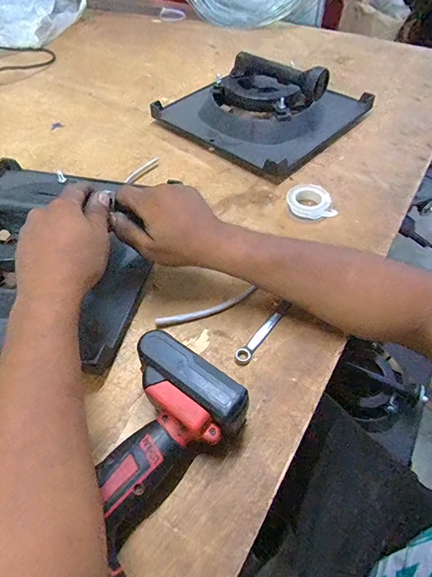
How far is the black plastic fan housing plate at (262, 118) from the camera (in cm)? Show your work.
Endpoints: (150, 107), (374, 96)
True span ≈ 40.1 cm
Span in the image = √((374 - 150)² + (107 - 96)²) = 224 px
Focal length ≈ 360 px
Distance from the camera = focal length · true span / span in the image = 360 · 40.1 / 224 = 64.4 cm
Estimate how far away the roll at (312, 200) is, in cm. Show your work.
Endpoints: (288, 210), (336, 210)
True span ≈ 6.9 cm
Span in the image = 336 - 288 = 48 px
Distance from the camera = focal length · true span / span in the image = 360 · 6.9 / 48 = 51.8 cm
